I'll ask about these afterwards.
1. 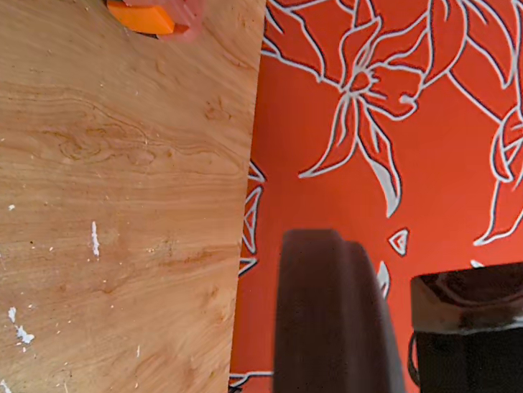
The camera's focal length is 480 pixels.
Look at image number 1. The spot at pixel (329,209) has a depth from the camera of 844 millimetres.
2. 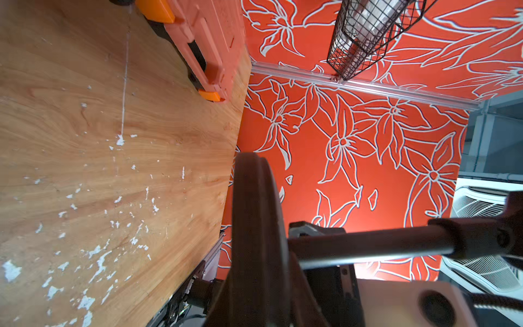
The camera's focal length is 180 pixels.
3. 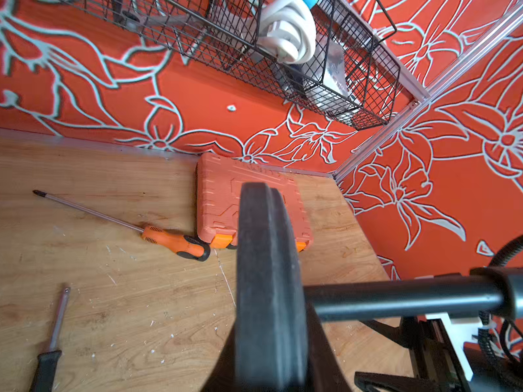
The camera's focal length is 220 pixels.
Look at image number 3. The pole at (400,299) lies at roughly 108 millimetres from the camera.
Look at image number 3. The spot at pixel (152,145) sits 500 millimetres from the camera.
